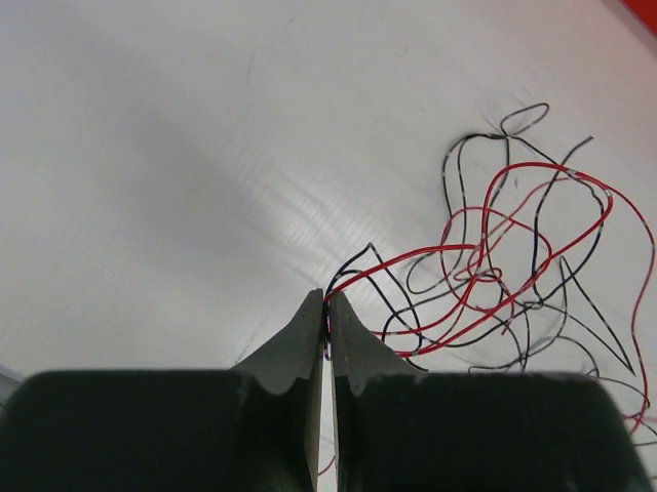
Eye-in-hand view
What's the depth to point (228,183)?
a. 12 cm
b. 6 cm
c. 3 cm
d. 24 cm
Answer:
d
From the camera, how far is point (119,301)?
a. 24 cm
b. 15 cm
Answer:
a
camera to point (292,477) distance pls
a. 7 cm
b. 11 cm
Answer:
a
